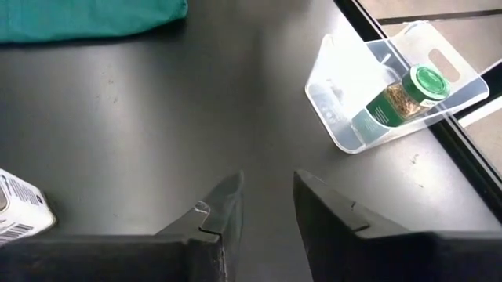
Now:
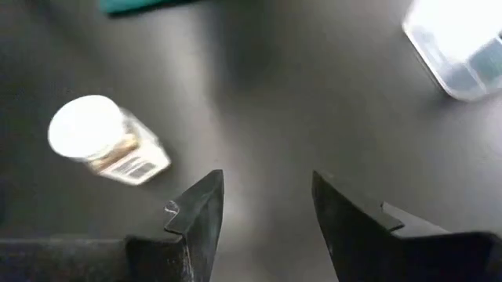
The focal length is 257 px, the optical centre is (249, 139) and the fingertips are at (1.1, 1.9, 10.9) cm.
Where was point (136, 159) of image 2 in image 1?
[3, 222]
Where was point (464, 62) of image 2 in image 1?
[350, 121]
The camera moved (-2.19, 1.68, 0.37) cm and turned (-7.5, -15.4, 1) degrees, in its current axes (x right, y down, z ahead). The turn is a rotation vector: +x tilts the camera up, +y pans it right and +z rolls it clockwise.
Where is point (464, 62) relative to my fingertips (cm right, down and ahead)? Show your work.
Match in image 1: (350, 121)
Lens distortion: small, but the point shifts too little to triangulate reliably
Depth by eye ≈ 25.1 cm
Right of the camera ≈ 21.4 cm
Down from the camera ≈ -7.7 cm
From the fingertips = (right, down, depth) - fingertips = (21.4, -7.7, 25.1) - (1.1, 1.9, 10.9) = (20.3, -9.6, 14.2) cm
Would closing now pinch that exact spot? no
